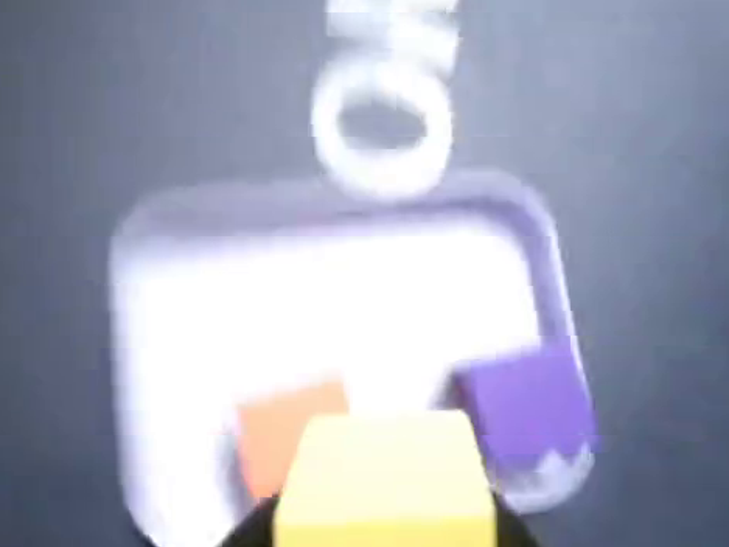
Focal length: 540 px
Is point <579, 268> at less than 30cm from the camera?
Yep
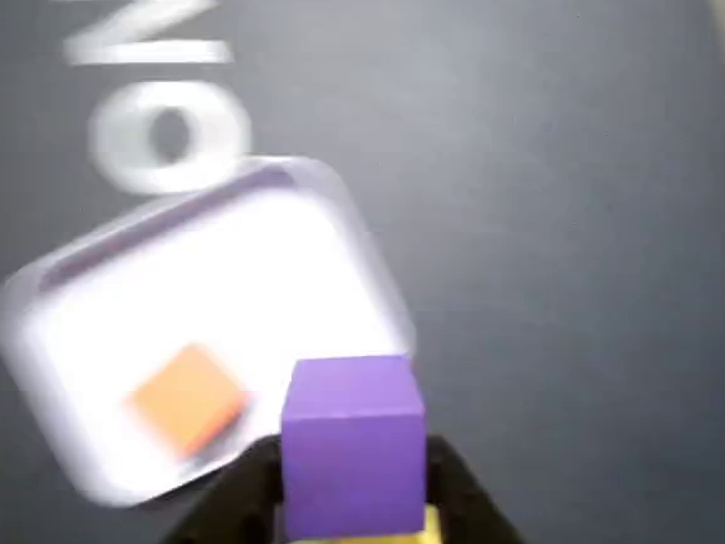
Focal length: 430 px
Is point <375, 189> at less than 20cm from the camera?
Yep
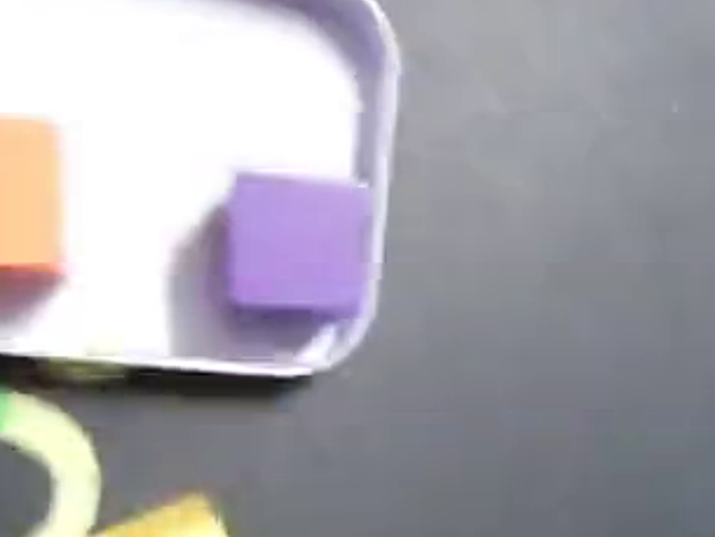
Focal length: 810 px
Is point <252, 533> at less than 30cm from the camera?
Yep
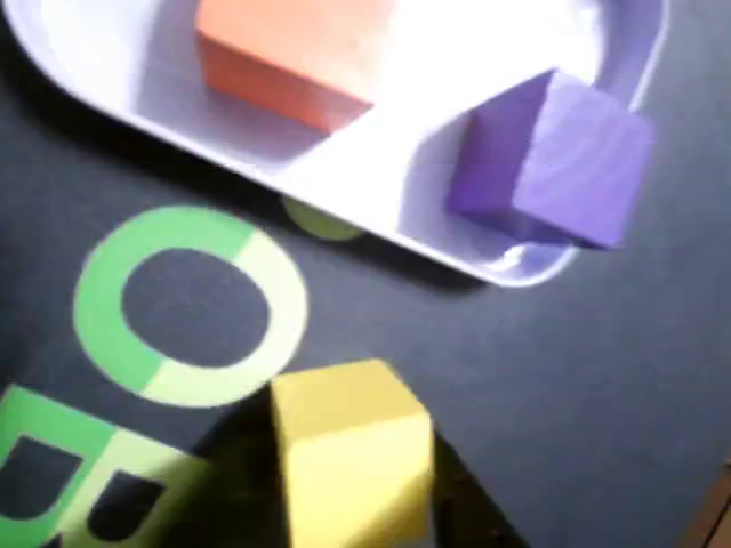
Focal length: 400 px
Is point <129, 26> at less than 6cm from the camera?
Nope
